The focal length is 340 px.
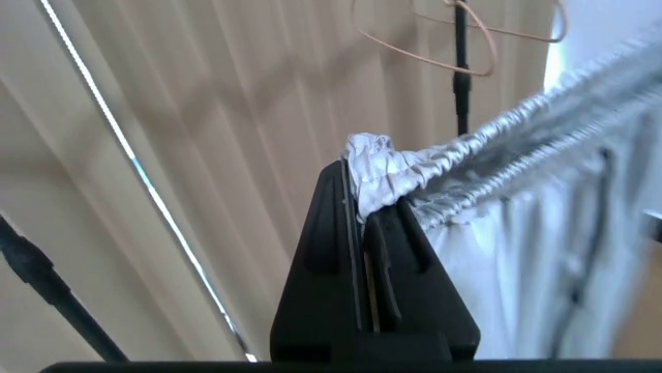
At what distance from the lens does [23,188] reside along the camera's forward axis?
0.570 metres

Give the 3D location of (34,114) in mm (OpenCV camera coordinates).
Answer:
(-485, -115, 558)

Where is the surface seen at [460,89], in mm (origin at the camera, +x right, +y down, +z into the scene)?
(273, -192, 684)

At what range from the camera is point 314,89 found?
78.8 cm

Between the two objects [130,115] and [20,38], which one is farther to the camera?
[130,115]

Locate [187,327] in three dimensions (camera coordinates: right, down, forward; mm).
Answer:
(-358, 371, 865)

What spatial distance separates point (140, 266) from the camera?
74.9 cm

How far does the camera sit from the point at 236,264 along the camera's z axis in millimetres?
861

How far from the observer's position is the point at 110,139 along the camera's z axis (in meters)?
0.619

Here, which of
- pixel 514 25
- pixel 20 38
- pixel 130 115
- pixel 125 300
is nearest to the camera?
pixel 20 38

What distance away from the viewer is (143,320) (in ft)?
2.564

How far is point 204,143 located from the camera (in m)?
0.711

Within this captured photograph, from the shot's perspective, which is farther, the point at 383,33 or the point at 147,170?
the point at 383,33

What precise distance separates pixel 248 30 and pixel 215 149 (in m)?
0.252

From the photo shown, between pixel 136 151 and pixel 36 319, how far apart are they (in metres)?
0.407

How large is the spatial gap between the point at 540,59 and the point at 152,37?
1.201m

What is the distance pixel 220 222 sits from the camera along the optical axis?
0.801 meters

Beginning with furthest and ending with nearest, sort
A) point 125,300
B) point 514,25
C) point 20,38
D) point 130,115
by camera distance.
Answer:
point 514,25
point 125,300
point 130,115
point 20,38

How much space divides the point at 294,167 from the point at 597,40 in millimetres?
1071

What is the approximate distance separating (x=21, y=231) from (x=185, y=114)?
0.347 metres

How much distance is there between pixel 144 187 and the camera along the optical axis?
68.0 centimetres

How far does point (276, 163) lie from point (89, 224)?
400mm

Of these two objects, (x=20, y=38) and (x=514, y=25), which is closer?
(x=20, y=38)
